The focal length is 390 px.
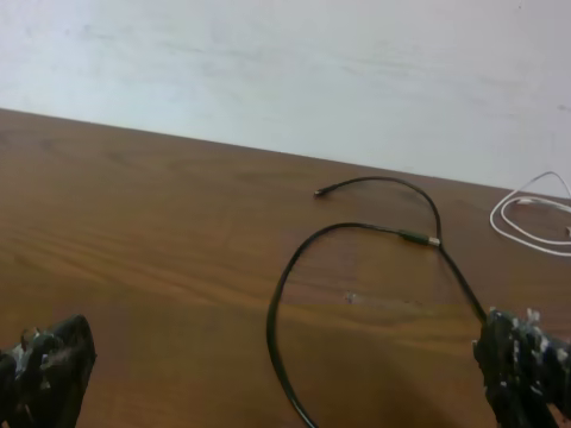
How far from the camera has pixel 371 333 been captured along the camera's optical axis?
0.321 meters

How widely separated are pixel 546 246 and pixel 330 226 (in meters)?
0.260

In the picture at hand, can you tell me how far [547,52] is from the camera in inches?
19.81

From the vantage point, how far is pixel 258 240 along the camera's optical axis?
41.4cm

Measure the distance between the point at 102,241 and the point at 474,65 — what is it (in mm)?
515

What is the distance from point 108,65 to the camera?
60.0cm

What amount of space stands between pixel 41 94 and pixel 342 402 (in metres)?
0.677

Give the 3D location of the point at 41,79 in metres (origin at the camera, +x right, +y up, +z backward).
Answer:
(-0.407, 0.225, -0.628)

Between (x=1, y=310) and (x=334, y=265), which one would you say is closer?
(x=1, y=310)

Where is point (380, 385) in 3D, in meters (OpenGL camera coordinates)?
(0.068, -0.124, -0.279)

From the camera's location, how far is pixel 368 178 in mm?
569

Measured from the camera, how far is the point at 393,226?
0.465m

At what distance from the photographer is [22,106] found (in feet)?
2.161

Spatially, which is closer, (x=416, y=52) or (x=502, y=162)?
(x=416, y=52)

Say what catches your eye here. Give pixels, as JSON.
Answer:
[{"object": "white cord", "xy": [550, 222]}]

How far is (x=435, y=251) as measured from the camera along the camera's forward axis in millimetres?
431

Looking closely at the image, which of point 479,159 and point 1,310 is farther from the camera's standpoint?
point 479,159

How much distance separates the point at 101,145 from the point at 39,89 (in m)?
0.184
